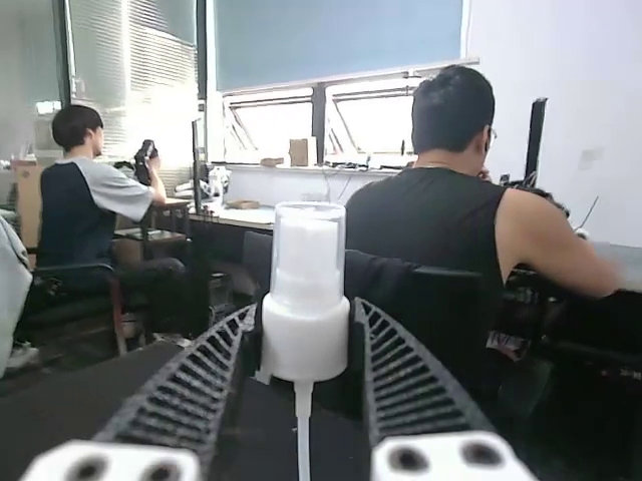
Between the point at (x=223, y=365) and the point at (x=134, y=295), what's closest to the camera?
the point at (x=223, y=365)
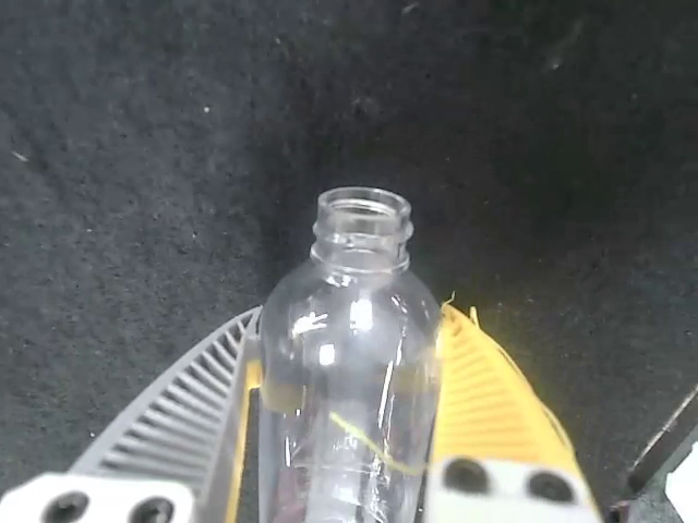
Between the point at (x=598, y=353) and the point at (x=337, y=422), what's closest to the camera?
the point at (x=337, y=422)
